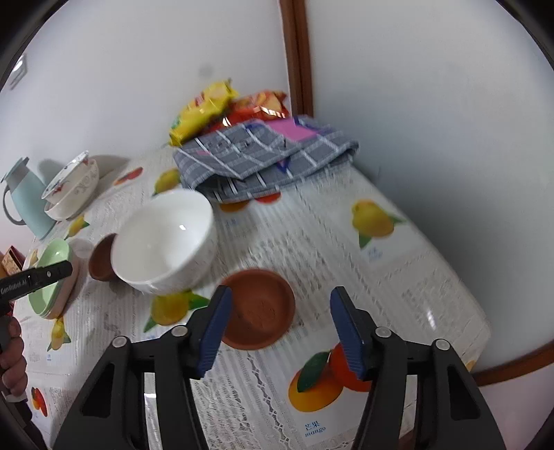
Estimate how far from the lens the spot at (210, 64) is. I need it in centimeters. 39.6 cm.
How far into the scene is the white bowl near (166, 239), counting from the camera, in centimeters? 23.5 cm.
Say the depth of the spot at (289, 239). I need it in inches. 9.2 in.
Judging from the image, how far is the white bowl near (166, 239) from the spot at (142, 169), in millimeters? 293 mm.
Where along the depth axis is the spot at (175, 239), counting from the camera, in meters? 0.236 m.
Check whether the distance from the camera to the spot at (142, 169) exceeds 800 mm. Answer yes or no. No.
